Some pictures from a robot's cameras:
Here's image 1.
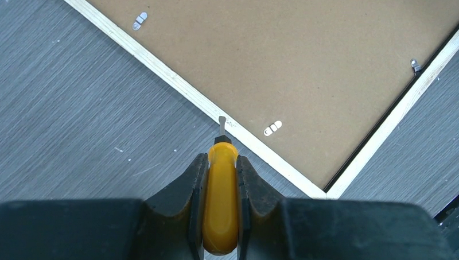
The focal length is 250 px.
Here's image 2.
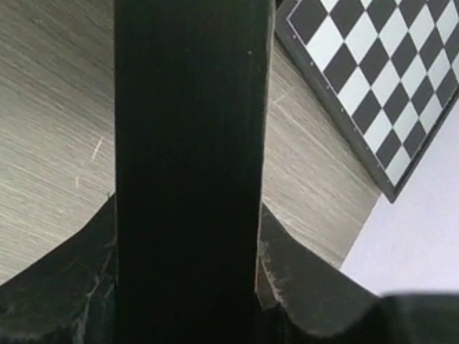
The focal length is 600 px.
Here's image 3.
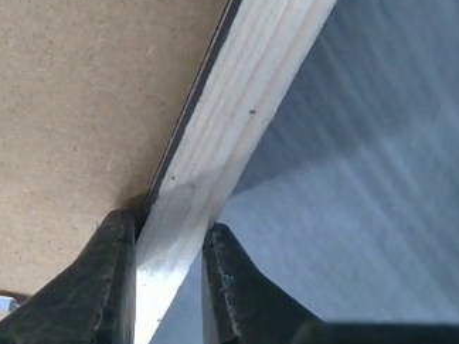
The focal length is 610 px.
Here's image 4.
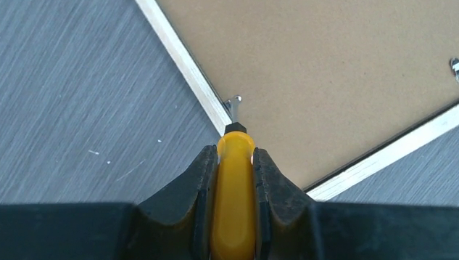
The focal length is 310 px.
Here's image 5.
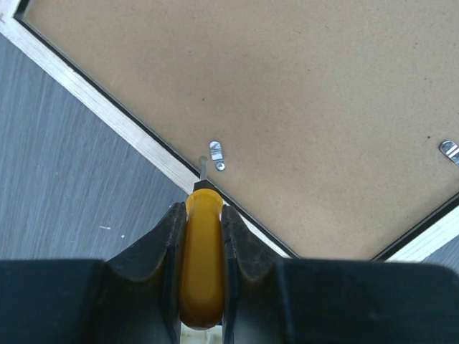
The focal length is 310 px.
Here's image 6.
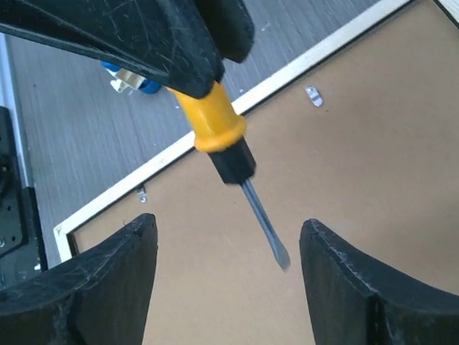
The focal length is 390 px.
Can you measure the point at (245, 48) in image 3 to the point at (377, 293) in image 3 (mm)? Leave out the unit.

100

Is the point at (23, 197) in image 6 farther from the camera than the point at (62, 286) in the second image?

Yes

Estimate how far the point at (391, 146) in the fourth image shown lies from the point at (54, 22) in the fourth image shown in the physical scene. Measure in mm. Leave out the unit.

329

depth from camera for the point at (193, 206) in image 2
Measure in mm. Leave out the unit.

85

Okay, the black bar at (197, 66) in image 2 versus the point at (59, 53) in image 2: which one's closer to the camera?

black bar at (197, 66) in image 2

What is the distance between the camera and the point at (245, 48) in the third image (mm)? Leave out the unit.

118

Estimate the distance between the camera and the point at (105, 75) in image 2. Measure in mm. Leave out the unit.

388

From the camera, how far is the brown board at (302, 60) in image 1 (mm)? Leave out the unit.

290

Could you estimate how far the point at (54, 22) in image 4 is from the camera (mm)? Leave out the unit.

296

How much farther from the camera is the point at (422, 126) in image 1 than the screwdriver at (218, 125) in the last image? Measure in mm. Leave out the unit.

190

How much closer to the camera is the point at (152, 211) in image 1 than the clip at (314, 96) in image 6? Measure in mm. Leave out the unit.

304

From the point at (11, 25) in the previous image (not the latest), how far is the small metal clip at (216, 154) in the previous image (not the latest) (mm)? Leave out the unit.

176

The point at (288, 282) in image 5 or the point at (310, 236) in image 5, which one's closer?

point at (288, 282) in image 5

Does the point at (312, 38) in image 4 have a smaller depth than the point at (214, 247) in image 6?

Yes

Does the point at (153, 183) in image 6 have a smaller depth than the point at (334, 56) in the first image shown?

No

